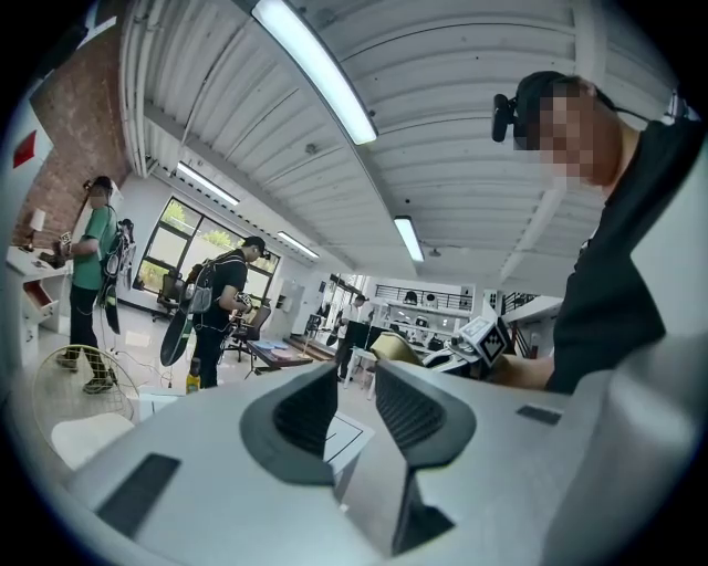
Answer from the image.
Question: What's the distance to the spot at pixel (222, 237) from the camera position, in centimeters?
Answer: Roughly 359.1 centimeters.

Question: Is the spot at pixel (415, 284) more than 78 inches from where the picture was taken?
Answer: Yes

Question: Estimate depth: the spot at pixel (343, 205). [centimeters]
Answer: Around 248.0 centimeters.

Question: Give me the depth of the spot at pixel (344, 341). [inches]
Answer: That's 120.0 inches.

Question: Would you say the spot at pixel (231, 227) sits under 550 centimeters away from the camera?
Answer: Yes

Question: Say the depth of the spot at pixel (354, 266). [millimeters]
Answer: Maybe 4473 millimeters.

